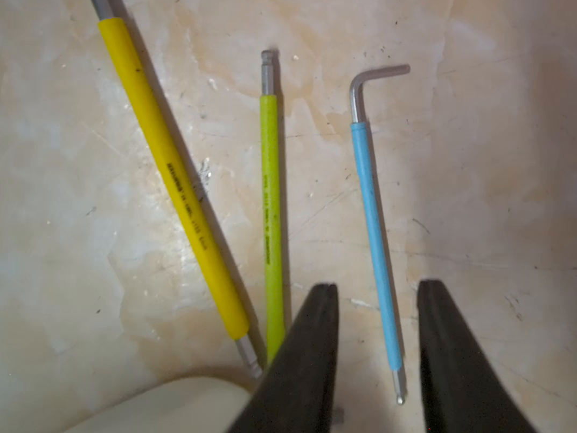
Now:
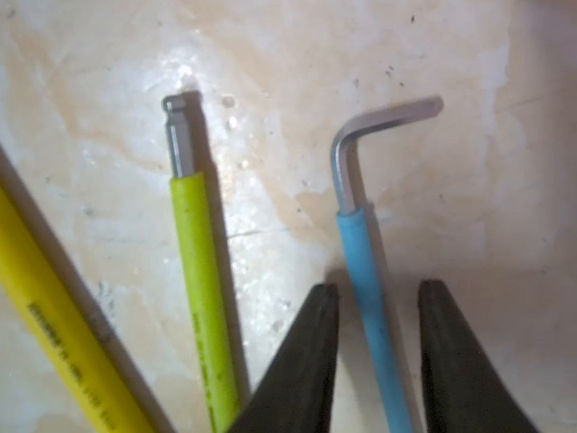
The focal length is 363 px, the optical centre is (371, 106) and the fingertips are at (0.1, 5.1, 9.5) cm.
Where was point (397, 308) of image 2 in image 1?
[380, 185]
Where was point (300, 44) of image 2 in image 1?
[336, 31]
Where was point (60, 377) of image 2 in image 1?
[175, 214]
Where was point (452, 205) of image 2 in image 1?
[413, 125]
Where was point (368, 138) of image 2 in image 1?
[369, 83]
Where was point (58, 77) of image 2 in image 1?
[198, 37]
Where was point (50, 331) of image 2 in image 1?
[176, 182]
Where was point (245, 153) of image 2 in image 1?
[300, 88]
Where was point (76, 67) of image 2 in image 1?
[210, 32]
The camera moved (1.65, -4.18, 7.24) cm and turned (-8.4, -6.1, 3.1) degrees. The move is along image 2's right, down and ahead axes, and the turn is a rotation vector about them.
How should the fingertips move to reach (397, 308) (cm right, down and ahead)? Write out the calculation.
Match in image 1: (380, 185)
Lens distortion: small
Corrected for the turn = (380, 185) rotated by (8.4, 6.1, -3.1) degrees = (421, 129)
Disparity in y = 129 - 308 = -179 px
Pixels from centre = 129 - 106 = 23 px
Depth = (focal length * move down - pixels from centre * move ahead) / disparity = (363 * (-4.18) - 23 * 7.24) / (-179) = (-1517.34 - 166.52) / (-179) = -1683.86 / (-179) = 9.4 cm
Right of the camera ≈ 0.7 cm
Down from the camera ≈ 4.9 cm
From the fingertips = (right, down, depth) - fingertips = (0.7, 4.9, 9.4) - (0.1, 5.1, 9.5) = (0.6, -0.2, -0.1) cm
Between the fingers? yes
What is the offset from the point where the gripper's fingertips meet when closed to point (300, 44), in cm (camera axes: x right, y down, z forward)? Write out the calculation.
Match in image 1: (336, 31)
Lens distortion: small, but non-square pixels can throw off triangulation
Depth ≈ 9.0 cm
Right of the camera = (x - centre x) * depth / focal length = (300 - 371) * 9.0 / 363 = -1.8 cm
Down from the camera = (y - centre y) * depth / focal length = (44 - 106) * 9.0 / 363 = -1.5 cm
From the fingertips = (right, down, depth) - fingertips = (-1.8, -1.5, 9.0) - (0.1, 5.1, 9.5) = (-1.9, -6.6, -0.5) cm
Between the fingers? no
